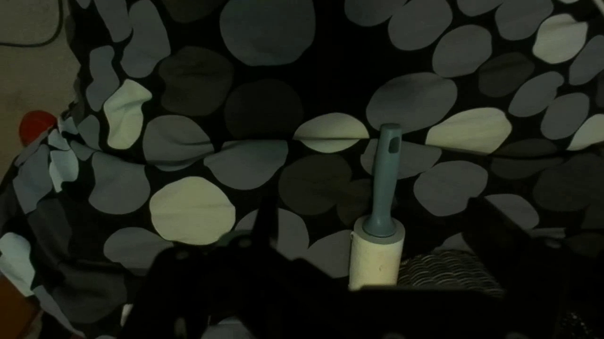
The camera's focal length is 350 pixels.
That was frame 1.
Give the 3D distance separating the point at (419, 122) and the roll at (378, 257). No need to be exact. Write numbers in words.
sixteen centimetres
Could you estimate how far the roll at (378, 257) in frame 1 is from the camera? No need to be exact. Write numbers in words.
forty centimetres
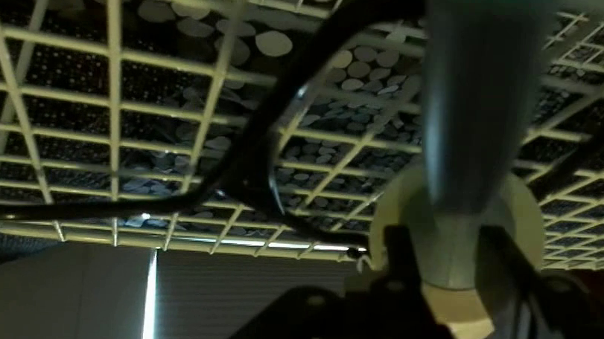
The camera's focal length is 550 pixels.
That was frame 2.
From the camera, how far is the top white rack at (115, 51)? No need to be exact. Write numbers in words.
fifteen centimetres
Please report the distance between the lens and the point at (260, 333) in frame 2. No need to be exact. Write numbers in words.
eleven centimetres
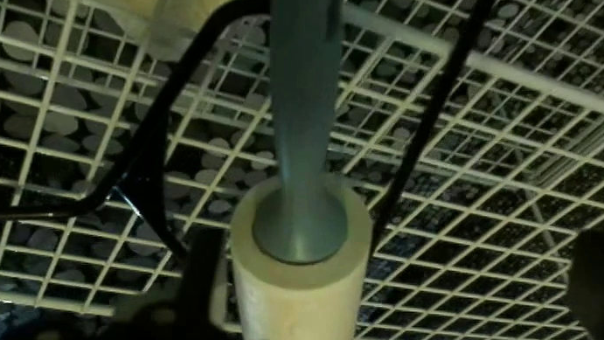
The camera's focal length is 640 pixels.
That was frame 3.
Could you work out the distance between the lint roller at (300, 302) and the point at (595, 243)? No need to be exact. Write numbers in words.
thirteen centimetres
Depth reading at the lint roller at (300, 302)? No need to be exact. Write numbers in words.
twenty-six centimetres
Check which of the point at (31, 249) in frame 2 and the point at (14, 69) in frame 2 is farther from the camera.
the point at (31, 249) in frame 2
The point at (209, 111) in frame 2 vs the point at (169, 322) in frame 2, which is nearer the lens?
the point at (209, 111) in frame 2
